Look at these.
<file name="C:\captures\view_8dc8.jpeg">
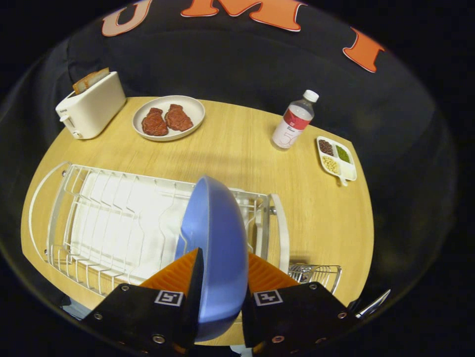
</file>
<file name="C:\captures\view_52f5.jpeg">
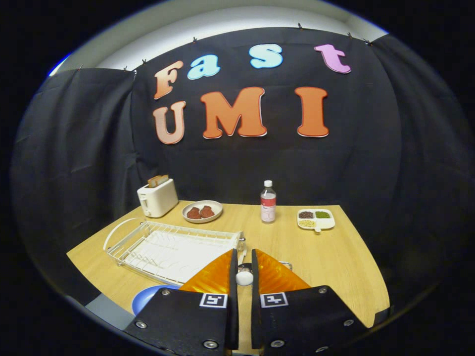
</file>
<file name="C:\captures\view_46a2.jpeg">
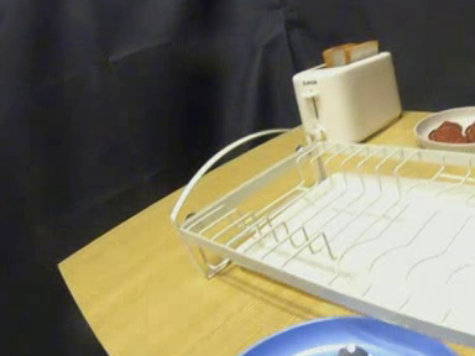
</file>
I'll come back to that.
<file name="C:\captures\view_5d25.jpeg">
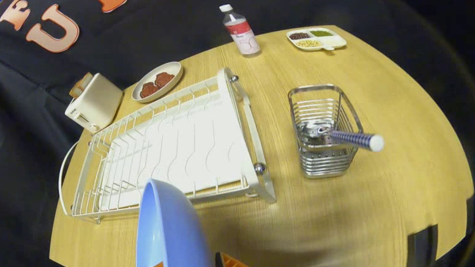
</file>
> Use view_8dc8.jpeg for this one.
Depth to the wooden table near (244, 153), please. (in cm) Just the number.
36.5
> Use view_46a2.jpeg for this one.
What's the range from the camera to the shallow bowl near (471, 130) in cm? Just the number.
56.8
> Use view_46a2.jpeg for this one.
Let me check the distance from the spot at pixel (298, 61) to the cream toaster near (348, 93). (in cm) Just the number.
51.4
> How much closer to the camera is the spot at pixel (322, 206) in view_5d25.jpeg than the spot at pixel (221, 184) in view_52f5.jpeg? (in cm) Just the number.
64.0
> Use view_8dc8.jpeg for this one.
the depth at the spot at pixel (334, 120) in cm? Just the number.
49.0
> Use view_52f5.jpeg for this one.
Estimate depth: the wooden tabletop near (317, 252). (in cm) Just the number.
38.5
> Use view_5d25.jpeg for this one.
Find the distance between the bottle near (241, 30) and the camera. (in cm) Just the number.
43.2
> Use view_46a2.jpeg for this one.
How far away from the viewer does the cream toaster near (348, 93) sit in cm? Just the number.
65.0
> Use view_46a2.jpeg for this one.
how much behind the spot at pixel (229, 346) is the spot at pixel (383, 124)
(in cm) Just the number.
38.9
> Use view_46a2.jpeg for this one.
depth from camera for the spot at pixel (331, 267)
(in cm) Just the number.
37.9
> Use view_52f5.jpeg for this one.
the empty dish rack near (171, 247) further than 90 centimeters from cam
No.
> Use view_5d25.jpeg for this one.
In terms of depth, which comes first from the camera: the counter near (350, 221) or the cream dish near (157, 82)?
counter
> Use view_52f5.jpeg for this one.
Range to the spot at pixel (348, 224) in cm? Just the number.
48.4
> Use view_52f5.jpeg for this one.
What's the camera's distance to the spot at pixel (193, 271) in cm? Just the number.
35.7
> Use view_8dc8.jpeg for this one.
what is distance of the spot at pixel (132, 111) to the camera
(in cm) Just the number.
37.1
